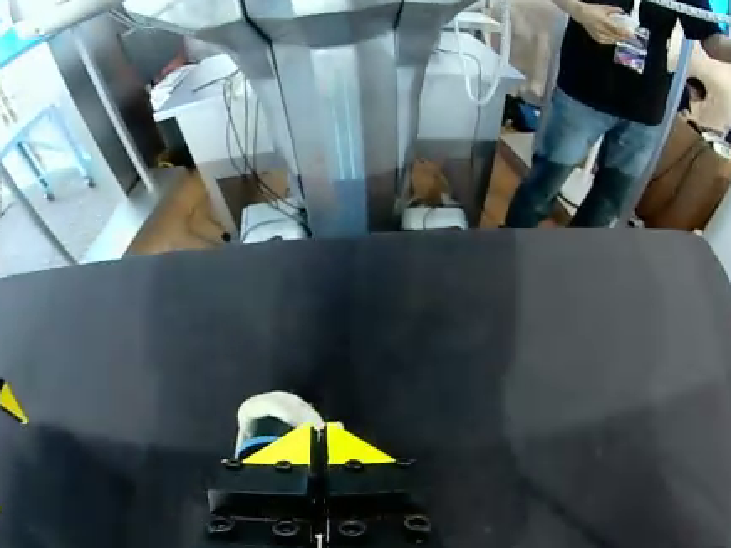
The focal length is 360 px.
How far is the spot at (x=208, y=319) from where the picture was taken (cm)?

41.7 centimetres

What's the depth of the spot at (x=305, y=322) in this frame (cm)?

41.2 centimetres

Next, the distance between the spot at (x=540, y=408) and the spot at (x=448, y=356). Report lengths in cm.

12.3 centimetres

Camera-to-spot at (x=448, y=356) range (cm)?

38.0 centimetres

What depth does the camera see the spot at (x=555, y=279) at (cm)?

43.9 centimetres

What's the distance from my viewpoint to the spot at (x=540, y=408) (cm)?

33.5 centimetres

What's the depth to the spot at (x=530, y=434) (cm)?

31.8 centimetres

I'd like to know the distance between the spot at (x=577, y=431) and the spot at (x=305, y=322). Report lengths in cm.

34.4 centimetres

